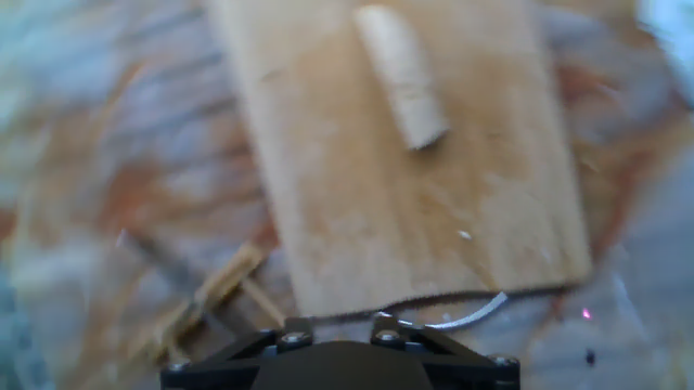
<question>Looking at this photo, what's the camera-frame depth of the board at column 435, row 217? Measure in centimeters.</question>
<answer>~38.2 centimeters</answer>
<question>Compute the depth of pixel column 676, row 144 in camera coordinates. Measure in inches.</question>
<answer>~14.6 inches</answer>
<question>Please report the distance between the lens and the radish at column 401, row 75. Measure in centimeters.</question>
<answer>~34.4 centimeters</answer>
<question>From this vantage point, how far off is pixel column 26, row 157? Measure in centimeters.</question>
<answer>~44.0 centimeters</answer>
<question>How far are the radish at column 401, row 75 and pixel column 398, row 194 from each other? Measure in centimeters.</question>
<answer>~9.3 centimeters</answer>
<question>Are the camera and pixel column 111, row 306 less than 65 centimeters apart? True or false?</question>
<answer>true</answer>
